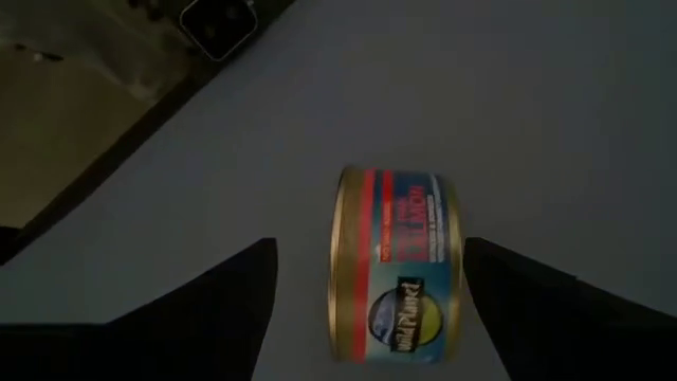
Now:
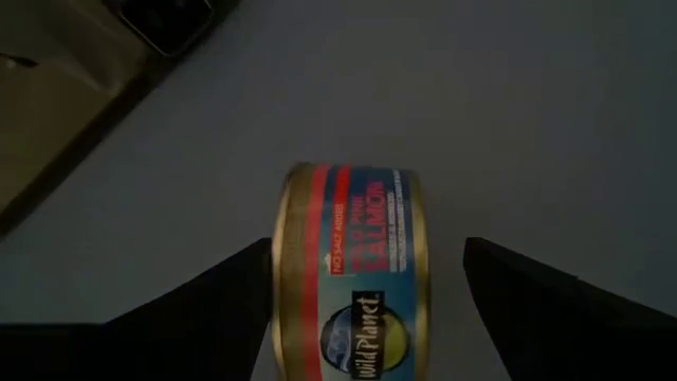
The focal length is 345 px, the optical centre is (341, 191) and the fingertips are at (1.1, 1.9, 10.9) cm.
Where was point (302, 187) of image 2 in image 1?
[353, 188]
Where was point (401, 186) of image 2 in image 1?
[438, 190]
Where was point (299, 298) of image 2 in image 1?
[353, 281]
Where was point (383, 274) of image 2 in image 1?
[424, 263]
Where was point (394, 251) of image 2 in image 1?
[433, 244]
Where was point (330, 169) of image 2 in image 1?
[376, 173]
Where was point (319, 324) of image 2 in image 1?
[369, 303]
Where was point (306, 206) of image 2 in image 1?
[358, 205]
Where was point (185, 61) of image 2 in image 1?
[230, 65]
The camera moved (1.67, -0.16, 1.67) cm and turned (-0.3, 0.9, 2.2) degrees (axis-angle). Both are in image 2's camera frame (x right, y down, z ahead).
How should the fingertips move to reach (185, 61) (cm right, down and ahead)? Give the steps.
Same point in image 1: (230, 65)
Lens distortion: small
Corrected for the turn = (230, 65) rotated by (0.3, -0.9, -2.2) degrees = (219, 67)
Parallax in x = 219 − 185 = 34 px
Pixels from centre = 219 − 341 = -122 px
Depth = (focal length × move right − pixels from centre × move ahead) / parallax = (345 × 1.67 − (-122) × 1.67) / 34 = (576.15 − (-203.74)) / 34 = 779.89 / 34 = 22.9 cm
Right of the camera ≈ -10.5 cm
Down from the camera ≈ -8.7 cm
From the fingertips = (right, down, depth) − fingertips = (-10.5, -8.7, 22.9) − (1.1, 1.9, 10.9) = (-11.6, -10.6, 12.0) cm
If I closed now, would that point be between the fingertips? no
